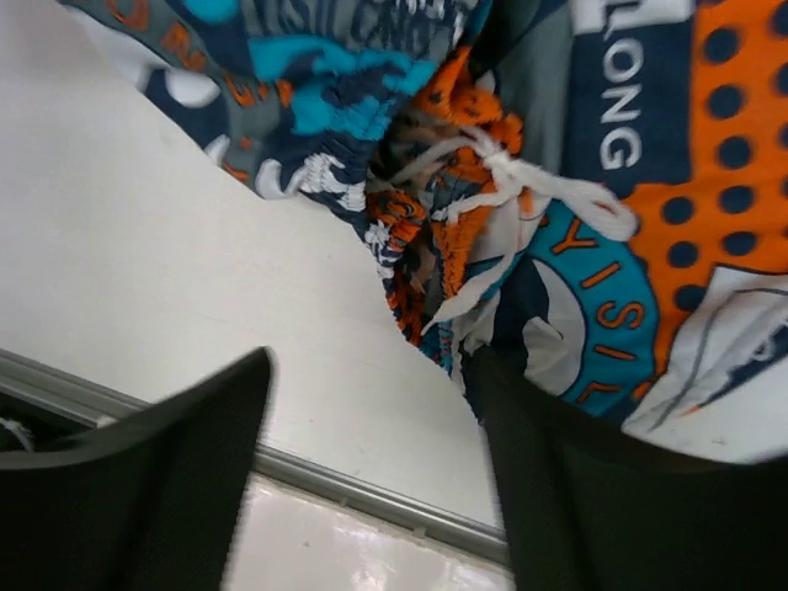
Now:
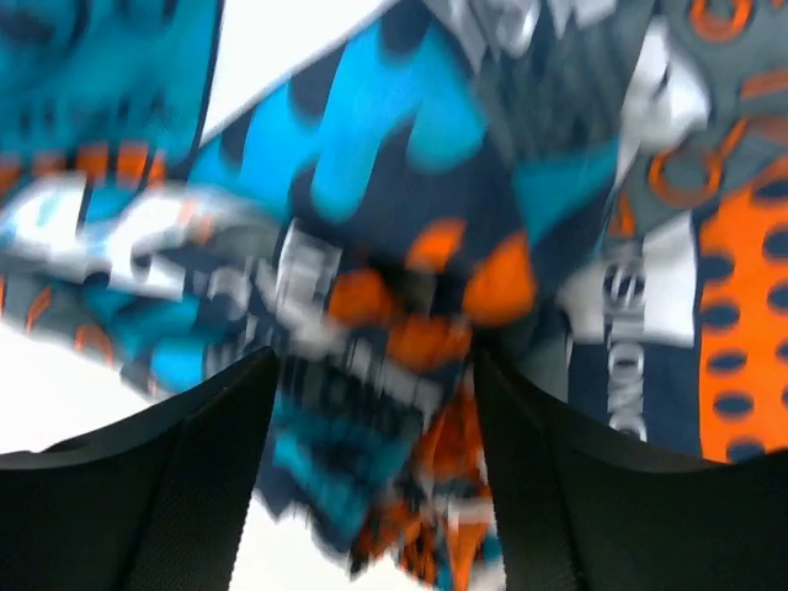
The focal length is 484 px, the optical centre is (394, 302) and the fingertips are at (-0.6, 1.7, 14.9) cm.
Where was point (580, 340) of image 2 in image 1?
[578, 30]
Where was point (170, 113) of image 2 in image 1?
out of view
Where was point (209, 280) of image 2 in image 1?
out of view
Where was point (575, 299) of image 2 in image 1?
out of view
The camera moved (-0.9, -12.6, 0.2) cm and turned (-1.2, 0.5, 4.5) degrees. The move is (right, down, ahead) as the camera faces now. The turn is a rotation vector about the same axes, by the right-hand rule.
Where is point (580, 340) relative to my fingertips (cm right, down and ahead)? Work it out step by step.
Match in image 1: (578, 30)
Lens distortion: small
Corrected for the turn = (578, 30) rotated by (1.2, -0.5, -4.5) degrees = (553, 4)
Disparity in y = 4 − 340 = -336 px
Pixels from centre = 4 − 302 = -298 px
Depth = (focal length × move down − pixels from centre × move ahead) / disparity = (484 × (-12.6) − (-298) × 0.2) / (-336) = (-6098.4 − (-59.6)) / (-336) = -6038.8 / (-336) = 18.0 cm
Right of the camera = (x − centre x) × depth / focal length = (580 − 394) × 18.0 / 484 = 6.9 cm
Down from the camera = (y − centre y) × depth / focal length = (340 − 302) × 18.0 / 484 = 1.4 cm
Offset = (right, down, depth) − fingertips = (6.9, 1.4, 18.0) − (-0.6, 1.7, 14.9) = (7.5, -0.3, 3.1) cm
Would closing now pinch that exact spot? no
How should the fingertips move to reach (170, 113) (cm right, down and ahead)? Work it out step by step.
Match in image 1: out of view, so can't triangulate
Depth ≈ 13.2 cm
Right of the camera = (x − centre x) × depth / focal length = (170 − 394) × 13.2 / 484 = -6.1 cm
Down from the camera = (y − centre y) × depth / focal length = (113 − 302) × 13.2 / 484 = -5.2 cm
Offset = (right, down, depth) − fingertips = (-6.1, -5.2, 13.2) − (-0.6, 1.7, 14.9) = (-5.5, -6.9, -1.7) cm
Would closing now pinch that exact spot? no
